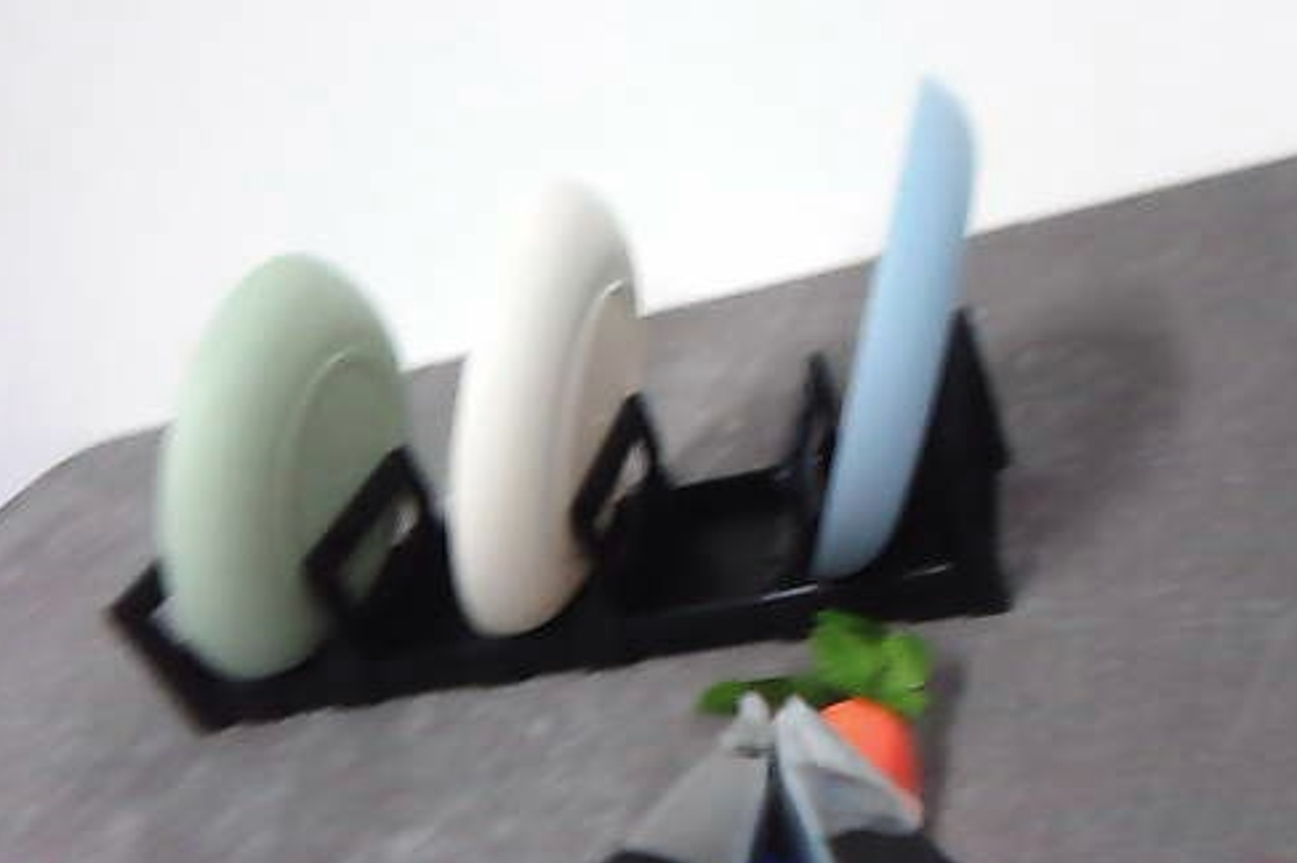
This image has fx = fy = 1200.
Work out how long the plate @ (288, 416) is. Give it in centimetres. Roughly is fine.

About 17cm.

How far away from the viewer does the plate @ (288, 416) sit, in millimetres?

About 490mm.

